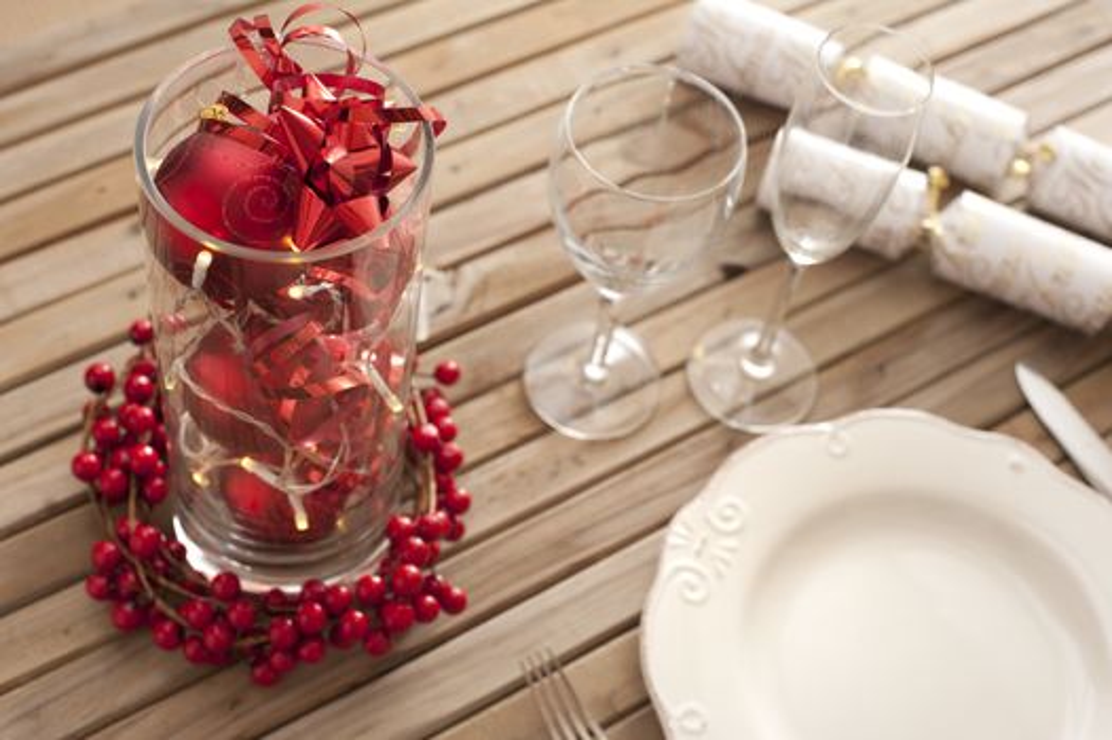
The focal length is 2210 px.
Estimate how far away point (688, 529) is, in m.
1.015
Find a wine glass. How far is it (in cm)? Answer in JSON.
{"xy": [819, 212], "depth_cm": 102.7}
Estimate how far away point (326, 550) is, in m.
1.006
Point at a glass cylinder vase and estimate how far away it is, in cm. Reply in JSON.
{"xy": [275, 341], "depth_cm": 86.6}
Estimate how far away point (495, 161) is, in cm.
117.1
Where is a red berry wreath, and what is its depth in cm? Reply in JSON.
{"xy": [220, 599], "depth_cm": 98.3}
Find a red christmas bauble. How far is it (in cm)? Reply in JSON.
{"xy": [227, 214], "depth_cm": 85.9}
